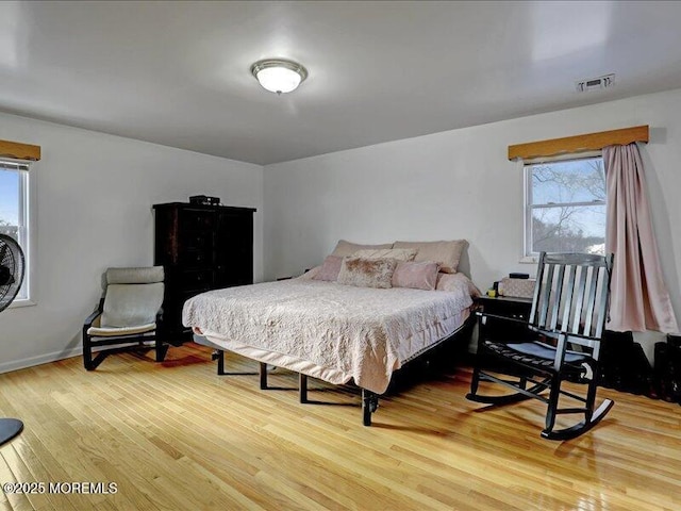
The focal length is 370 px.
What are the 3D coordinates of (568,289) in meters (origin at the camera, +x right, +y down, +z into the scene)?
(1.60, 0.24, 2.57)

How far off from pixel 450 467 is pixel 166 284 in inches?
144

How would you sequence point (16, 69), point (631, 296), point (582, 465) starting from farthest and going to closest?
1. point (631, 296)
2. point (16, 69)
3. point (582, 465)

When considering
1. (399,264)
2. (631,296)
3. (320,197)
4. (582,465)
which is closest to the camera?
(582,465)

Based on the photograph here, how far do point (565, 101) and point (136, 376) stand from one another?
14.9 ft

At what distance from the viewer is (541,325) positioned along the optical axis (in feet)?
8.86

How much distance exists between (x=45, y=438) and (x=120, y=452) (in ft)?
1.89

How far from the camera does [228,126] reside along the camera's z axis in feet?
12.7

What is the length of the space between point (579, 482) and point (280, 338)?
192 cm

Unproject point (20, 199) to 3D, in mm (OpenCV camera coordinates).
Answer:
(-3155, -551, 3604)

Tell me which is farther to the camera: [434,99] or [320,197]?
[320,197]

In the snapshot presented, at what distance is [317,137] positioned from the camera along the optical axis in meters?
4.33

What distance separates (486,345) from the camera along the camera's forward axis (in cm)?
266

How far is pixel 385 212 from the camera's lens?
182 inches

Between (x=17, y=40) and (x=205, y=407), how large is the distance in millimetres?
2611

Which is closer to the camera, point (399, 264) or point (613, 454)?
point (613, 454)

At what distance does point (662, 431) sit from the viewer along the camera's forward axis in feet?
7.61

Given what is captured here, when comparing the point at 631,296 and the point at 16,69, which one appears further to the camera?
the point at 631,296

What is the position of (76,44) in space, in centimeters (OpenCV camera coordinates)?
(-161, -129, 223)

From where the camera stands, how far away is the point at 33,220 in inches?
143

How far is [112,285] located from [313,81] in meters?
3.11

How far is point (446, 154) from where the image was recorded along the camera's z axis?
412 centimetres

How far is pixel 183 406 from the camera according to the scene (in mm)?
2697
